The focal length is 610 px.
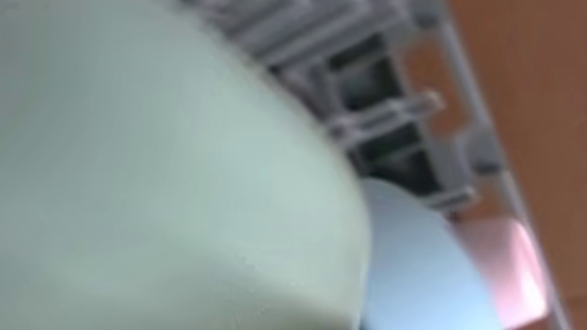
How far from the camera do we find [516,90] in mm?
474

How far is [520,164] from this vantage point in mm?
482

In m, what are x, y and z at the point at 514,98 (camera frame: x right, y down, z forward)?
(0.175, -0.053, 0.476)

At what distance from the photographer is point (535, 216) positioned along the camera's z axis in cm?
48.3

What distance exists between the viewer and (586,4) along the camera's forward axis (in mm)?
439

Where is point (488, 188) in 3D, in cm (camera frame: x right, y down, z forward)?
(11.5, 1.4, 35.3)

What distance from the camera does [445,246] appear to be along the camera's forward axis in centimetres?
21.6

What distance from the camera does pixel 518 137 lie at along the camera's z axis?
0.479 m

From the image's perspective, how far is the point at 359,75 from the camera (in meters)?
0.362

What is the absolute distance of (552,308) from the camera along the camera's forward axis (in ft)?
1.150

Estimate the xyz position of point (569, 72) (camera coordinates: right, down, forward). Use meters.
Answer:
(0.209, -0.070, 0.452)

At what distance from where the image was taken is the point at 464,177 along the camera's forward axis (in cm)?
35.7
